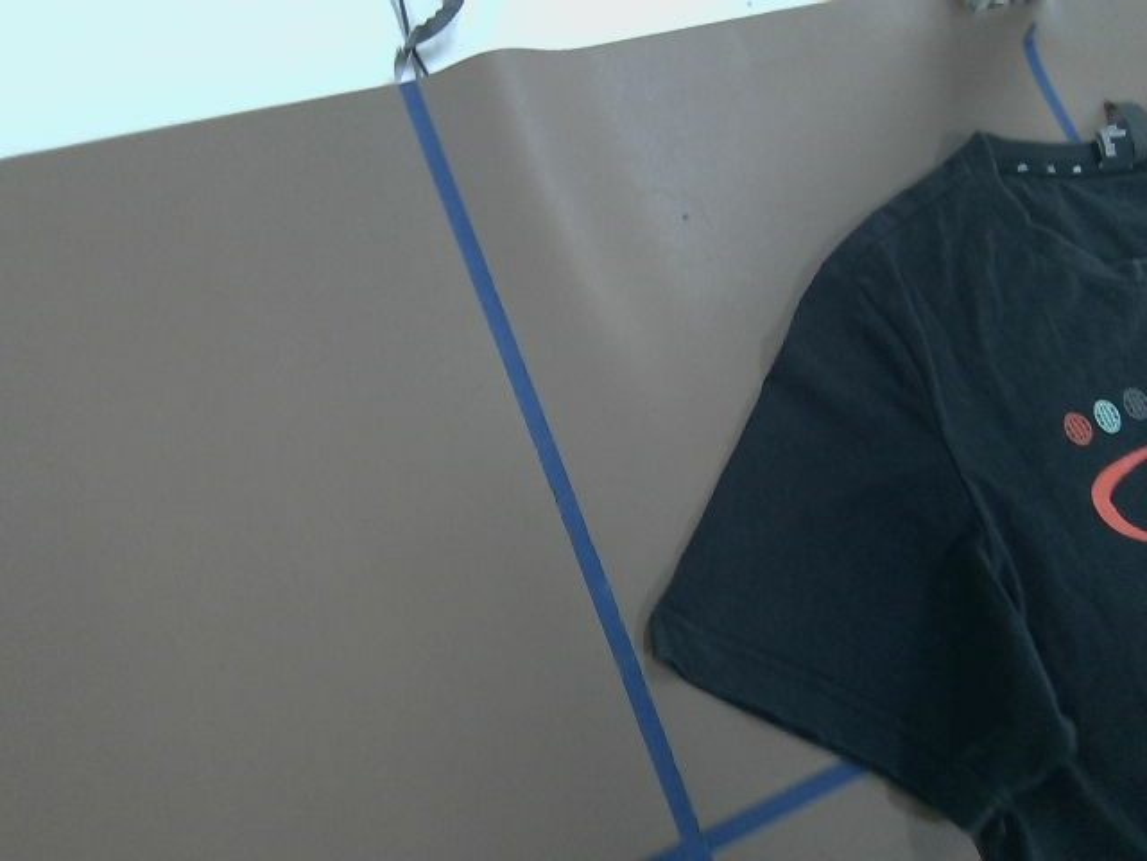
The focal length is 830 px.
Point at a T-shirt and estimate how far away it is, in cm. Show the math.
Position in the image: (909, 582)
Edges: (898, 196), (898, 782)
Span in pixels = 782 - 196 = 586 px
Real span ≈ 31.7 cm
Depth = focal length × real span / span in pixels = 830 × 31.7 / 586 = 44.9 cm
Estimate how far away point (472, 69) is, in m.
0.449
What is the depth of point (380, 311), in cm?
40.4
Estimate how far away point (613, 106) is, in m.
0.466
